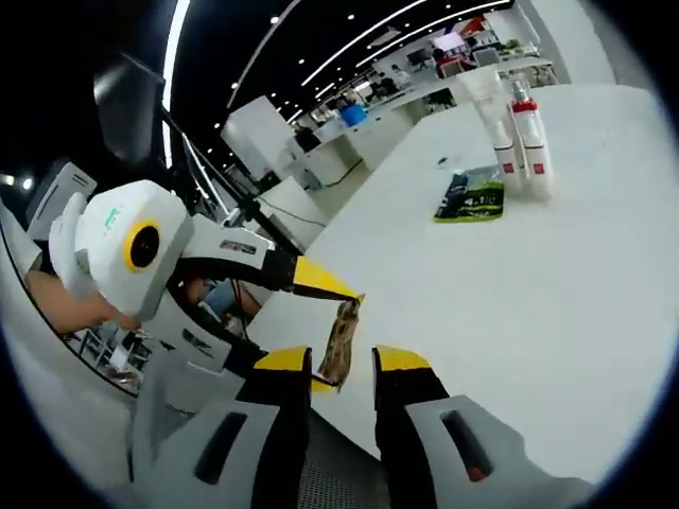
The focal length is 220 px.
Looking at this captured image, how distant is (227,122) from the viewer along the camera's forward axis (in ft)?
12.162

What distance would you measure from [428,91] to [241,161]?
430.3cm

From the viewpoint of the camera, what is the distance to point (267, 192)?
86.62 inches

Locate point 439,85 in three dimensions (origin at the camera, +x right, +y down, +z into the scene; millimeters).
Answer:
(1144, -1919, 1905)

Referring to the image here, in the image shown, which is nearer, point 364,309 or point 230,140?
point 364,309

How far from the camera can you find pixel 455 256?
0.258 m

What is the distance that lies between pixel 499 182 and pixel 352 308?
327 mm

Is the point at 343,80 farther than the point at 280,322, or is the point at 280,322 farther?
the point at 343,80

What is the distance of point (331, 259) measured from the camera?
17.56 inches

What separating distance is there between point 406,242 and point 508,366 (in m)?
0.241

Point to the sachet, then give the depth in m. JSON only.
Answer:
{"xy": [342, 341], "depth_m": 0.129}

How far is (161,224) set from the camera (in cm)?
10.2

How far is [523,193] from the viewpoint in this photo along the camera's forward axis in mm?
235

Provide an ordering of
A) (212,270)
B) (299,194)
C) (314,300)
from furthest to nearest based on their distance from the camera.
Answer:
(299,194) > (314,300) > (212,270)

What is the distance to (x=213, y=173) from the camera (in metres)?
0.579

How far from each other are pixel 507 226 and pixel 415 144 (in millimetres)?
548

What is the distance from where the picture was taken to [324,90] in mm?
4617

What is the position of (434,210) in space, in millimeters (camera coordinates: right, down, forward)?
(157, -67, 353)
